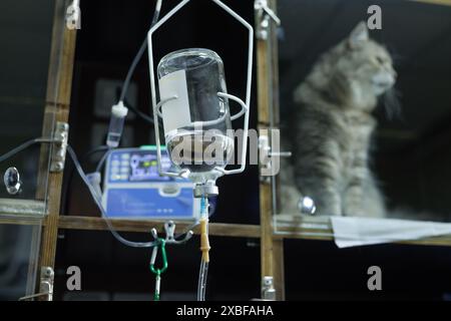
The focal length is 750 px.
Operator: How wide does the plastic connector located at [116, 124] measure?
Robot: I'd say 2.2 centimetres.
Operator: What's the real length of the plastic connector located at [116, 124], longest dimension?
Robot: Somewhere around 7.5 centimetres.
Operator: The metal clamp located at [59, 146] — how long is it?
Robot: close to 7.1 centimetres
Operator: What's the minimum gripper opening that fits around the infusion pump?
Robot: Looks like 15.7 centimetres.
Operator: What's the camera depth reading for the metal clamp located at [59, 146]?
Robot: Its depth is about 109.7 centimetres.
